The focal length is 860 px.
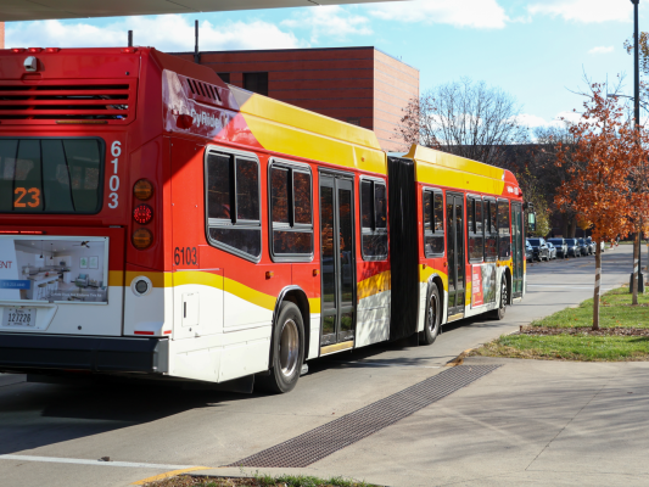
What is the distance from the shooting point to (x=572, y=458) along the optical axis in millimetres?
6634

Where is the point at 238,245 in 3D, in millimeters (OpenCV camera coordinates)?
(-858, 18, 8487)

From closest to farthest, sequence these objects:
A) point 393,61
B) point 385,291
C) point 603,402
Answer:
point 603,402
point 385,291
point 393,61

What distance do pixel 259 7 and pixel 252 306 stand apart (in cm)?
671

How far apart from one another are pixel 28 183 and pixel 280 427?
317cm

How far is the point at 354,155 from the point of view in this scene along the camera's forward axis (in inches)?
469

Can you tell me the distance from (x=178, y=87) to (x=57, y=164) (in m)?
1.27

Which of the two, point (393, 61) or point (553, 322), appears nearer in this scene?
point (553, 322)

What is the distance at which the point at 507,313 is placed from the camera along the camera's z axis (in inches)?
834

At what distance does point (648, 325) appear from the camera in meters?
16.1

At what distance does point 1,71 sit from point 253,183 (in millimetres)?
2676

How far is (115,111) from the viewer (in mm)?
7420

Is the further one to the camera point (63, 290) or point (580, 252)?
point (580, 252)

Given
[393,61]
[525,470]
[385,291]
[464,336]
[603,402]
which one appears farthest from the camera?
[393,61]

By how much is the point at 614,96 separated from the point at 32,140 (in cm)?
1147

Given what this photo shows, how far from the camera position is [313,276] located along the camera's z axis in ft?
33.7

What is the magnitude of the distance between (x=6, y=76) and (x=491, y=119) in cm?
4576

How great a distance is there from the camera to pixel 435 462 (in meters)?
6.53

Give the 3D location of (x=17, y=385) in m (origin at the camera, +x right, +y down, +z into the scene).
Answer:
(-3.77, 1.74, 10.46)

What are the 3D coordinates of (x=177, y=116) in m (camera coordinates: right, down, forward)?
(-1.31, -1.13, 7.57)

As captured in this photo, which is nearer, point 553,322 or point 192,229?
point 192,229

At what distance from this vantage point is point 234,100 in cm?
870

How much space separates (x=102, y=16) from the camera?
14627mm
